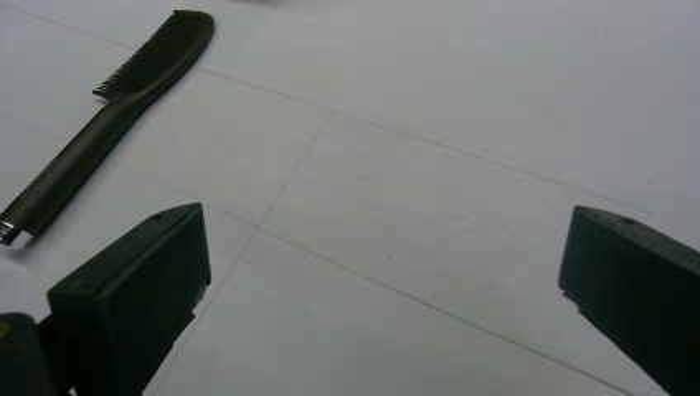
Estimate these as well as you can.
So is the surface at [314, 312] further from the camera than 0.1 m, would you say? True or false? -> true
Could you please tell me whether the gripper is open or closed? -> The gripper is open, with a wide gap between its two fingers.
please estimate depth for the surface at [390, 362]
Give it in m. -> 0.164 m
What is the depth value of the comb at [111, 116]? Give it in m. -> 0.234 m
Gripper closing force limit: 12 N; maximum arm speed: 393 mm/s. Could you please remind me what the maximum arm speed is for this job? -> The maximum arm speed is 393 mm/s.
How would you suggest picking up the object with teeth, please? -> Grip it gently across the handle.
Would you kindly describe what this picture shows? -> A dark comb with a handle lies on a white surface marked with thin lines, with two black gripper fingers in the foreground.
